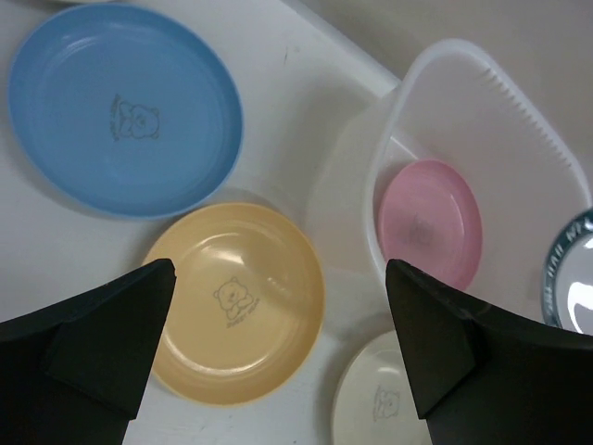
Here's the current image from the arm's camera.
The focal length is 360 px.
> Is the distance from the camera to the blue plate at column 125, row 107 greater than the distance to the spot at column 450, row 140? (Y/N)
N
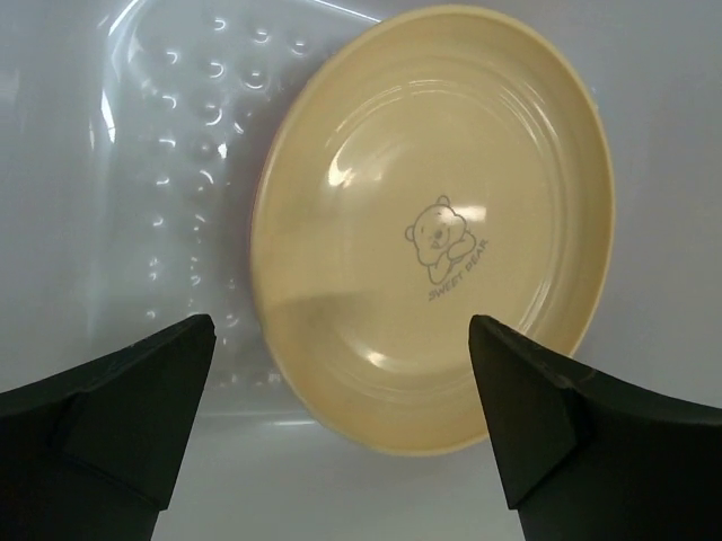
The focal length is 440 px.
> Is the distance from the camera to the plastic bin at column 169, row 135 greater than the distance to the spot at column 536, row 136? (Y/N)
N
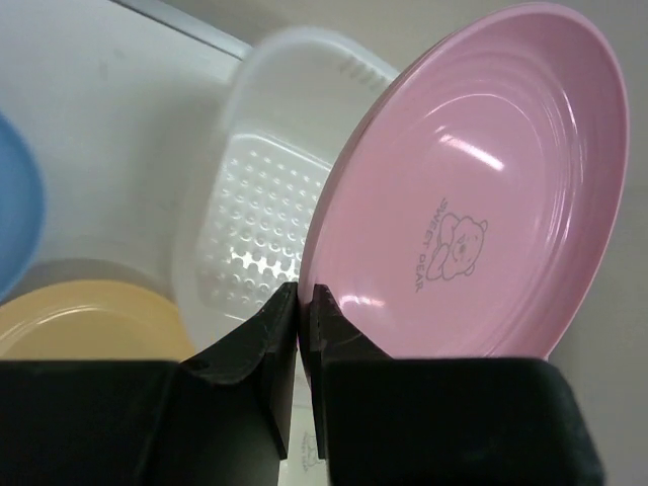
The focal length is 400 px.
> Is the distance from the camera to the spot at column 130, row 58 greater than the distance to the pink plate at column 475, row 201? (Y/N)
Y
